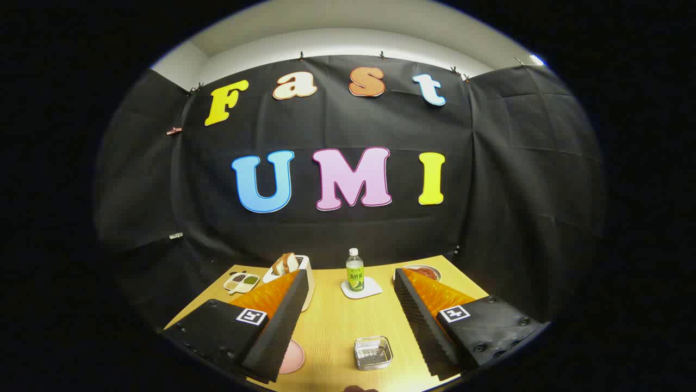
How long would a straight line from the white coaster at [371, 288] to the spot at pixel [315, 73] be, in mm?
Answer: 1237 mm
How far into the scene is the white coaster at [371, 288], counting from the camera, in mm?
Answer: 603 mm
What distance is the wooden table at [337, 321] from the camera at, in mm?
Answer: 434 mm
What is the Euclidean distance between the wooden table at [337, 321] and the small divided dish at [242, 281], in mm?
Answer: 491 mm
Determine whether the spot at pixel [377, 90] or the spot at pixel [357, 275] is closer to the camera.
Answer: The spot at pixel [357, 275]
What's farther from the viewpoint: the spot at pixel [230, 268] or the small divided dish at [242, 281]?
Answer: The spot at pixel [230, 268]
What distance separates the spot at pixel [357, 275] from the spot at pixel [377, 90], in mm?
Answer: 1010 mm
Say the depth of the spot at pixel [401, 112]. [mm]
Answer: 799 mm
